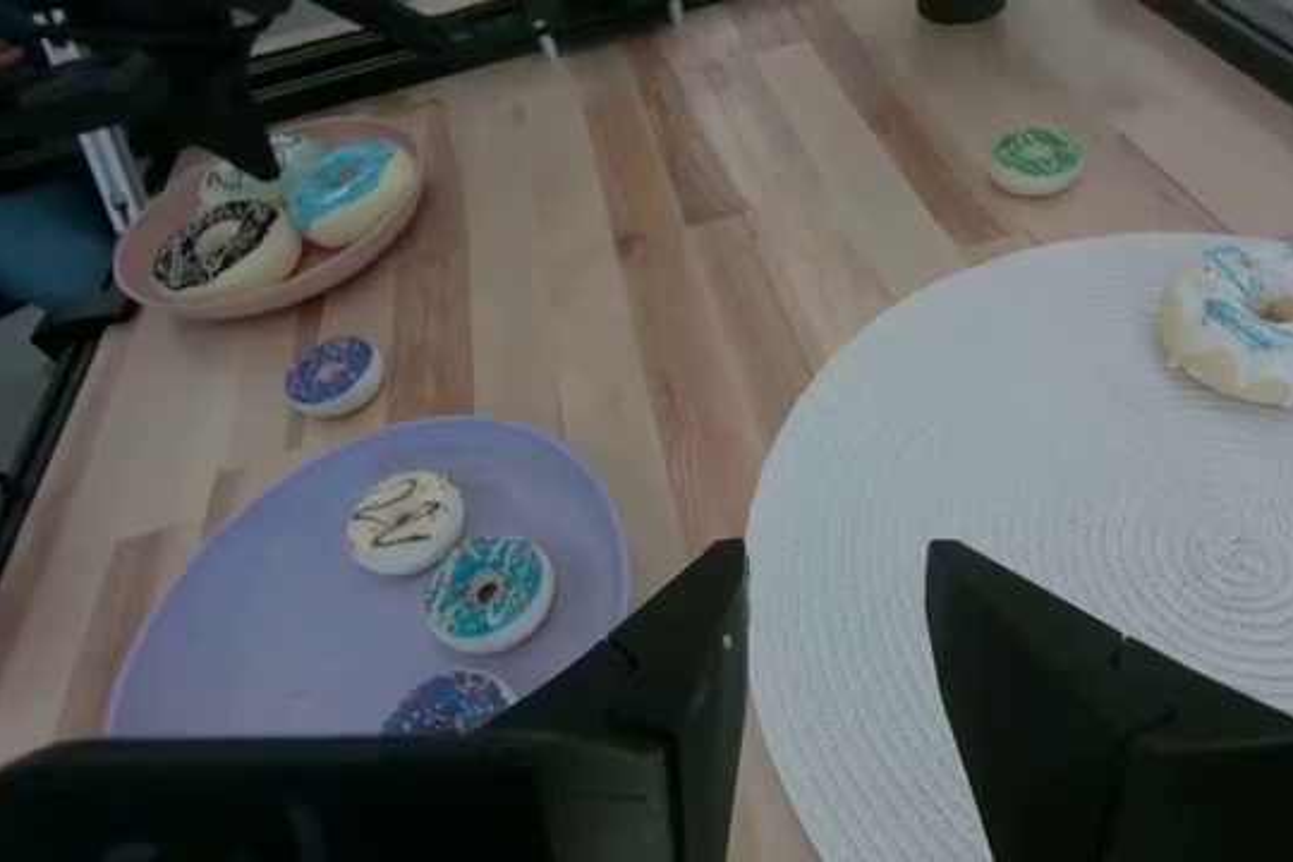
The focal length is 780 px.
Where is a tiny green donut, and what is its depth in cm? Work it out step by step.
Position in the image: (1035, 159)
Edge pixels: (992, 161), (1081, 161)
Span in the image = 1081 - 992 = 89 px
Actual span ≈ 4.7 cm
Distance from the camera = focal length * actual span / span in the image = 780 * 4.7 / 89 = 41.2 cm
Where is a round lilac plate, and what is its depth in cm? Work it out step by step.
Position in the image: (286, 647)
Edge pixels: (140, 641), (616, 522)
Span in the image = sqrt((616 - 140)^2 + (641 - 522)^2) = 491 px
Actual span ≈ 18.9 cm
Distance from the camera = focal length * actual span / span in the image = 780 * 18.9 / 491 = 30.0 cm
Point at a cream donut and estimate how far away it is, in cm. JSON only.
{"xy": [1275, 326], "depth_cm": 31.0}
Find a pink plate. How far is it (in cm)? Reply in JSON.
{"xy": [326, 266], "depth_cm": 44.3}
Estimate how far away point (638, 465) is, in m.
0.352
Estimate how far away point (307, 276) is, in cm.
43.9
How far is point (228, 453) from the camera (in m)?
0.394
